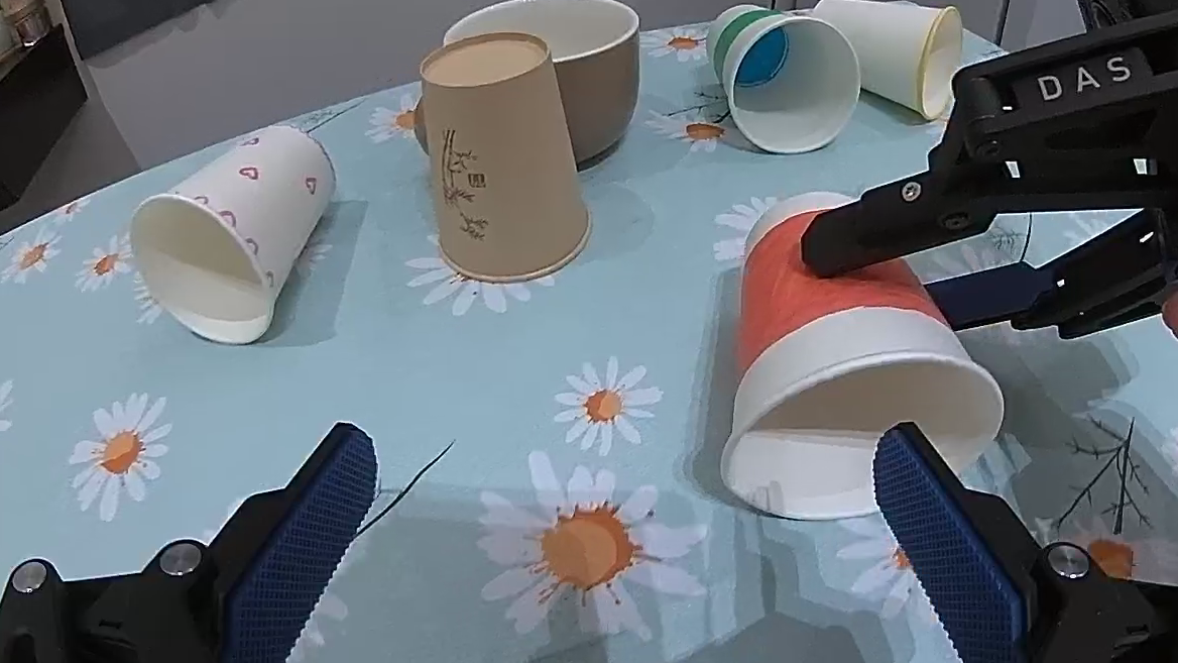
Hauling the brown cup located at (508, 205) over to the white cup located at (217, 246), which side of the brown cup located at (508, 205) is the leading side, right or left? -> left
Turn the picture upside down. Is the white cup located at (217, 246) now to the right or left of the brown cup located at (508, 205)? -> right
